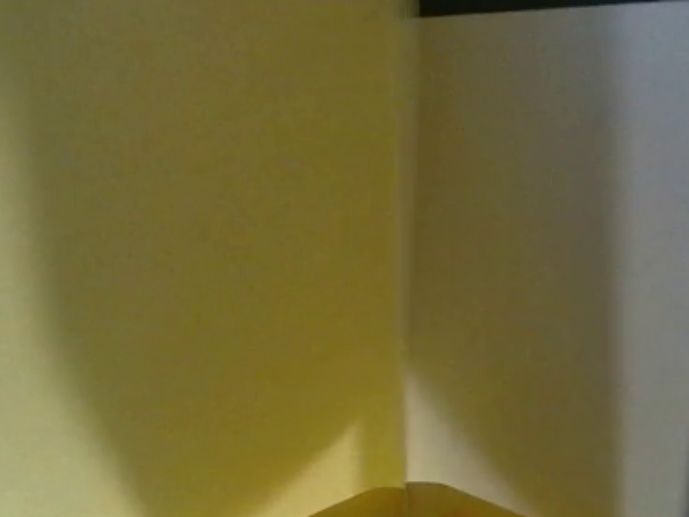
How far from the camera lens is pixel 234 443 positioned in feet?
0.383

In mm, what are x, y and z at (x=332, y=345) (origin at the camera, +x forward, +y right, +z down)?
(109, -2, 13)

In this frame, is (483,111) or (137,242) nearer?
(483,111)

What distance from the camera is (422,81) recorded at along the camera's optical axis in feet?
0.304

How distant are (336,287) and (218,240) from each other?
0.061 feet

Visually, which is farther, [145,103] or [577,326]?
[145,103]

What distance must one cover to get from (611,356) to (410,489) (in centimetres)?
2.8

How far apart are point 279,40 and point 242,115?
0.011 meters

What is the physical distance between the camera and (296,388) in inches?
4.42

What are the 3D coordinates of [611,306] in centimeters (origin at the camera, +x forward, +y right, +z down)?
(7.7, 2.8, 0.5)

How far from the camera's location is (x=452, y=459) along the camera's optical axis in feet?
0.319

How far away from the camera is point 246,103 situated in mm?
102

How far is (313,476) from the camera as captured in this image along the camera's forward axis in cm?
11.5

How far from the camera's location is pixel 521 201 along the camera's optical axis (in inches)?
3.31

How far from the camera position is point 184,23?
102mm

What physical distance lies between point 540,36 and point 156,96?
54 mm

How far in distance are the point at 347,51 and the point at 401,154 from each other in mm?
15

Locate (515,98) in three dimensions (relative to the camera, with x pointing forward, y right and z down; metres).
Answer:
(0.083, 0.019, -0.018)

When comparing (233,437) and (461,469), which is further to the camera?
(233,437)

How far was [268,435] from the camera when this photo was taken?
11.5 centimetres
